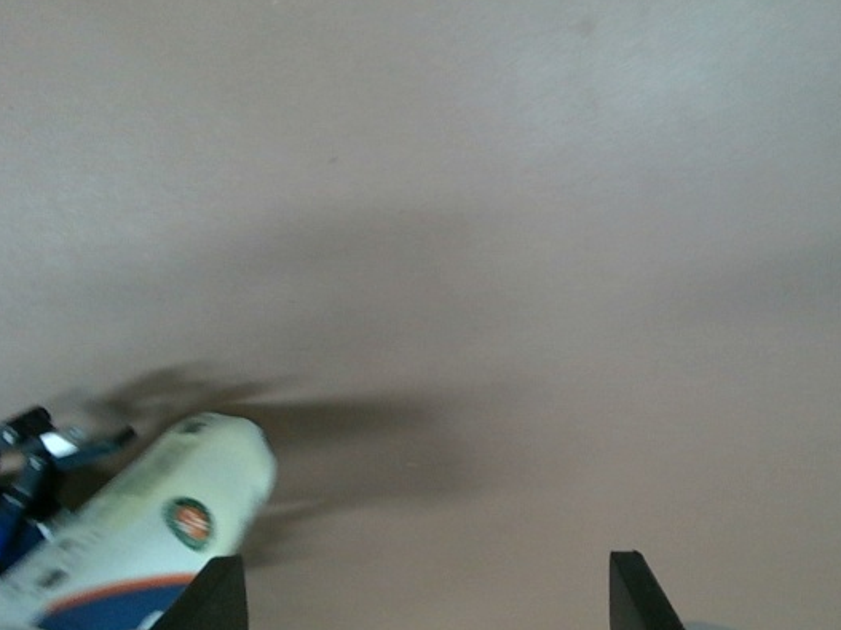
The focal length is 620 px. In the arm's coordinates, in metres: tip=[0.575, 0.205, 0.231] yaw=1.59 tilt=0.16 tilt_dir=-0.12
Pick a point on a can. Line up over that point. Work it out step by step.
Can: at (147, 514)
Where the gripper would land: (456, 336)
Offset right in the image ≈ -0.140 m
Offset up in the image ≈ -0.052 m
Image right, in the arm's axes = (cos(yaw), sin(yaw)) = (cos(1.59), sin(1.59)) = (-0.019, 1.000)
Image up, in the arm's axes = (-sin(yaw), cos(yaw)) = (-1.000, -0.019)
Move = offset right × image right + offset up × image up = -0.140 × (-0.019, 1.000) + (-0.052) × (-1.000, -0.019) = (0.055, -0.139) m
Target = tip + move = (0.575, 0.205) + (0.055, -0.139) = (0.630, 0.066) m
Distance to move = √(0.055² + (-0.139)²) = 0.149 m
Lined up before the move (within 0.02 m)? 0.149 ≥ 0.02, so no
